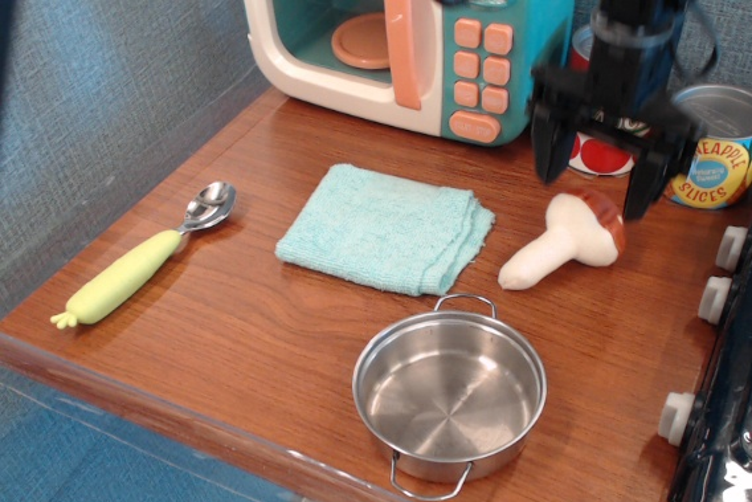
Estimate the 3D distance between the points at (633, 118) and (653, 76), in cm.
2.5
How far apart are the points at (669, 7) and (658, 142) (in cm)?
6.9
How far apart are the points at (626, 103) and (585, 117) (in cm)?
3.8
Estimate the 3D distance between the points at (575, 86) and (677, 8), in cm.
7.2
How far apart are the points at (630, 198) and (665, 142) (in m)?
0.037
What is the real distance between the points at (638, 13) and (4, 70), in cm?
31.1
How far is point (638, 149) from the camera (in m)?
0.436
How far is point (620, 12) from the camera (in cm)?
38.8
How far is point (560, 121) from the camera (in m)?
0.457
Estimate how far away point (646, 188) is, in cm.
43.6
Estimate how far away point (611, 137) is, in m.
0.443
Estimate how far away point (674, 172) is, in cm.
43.0
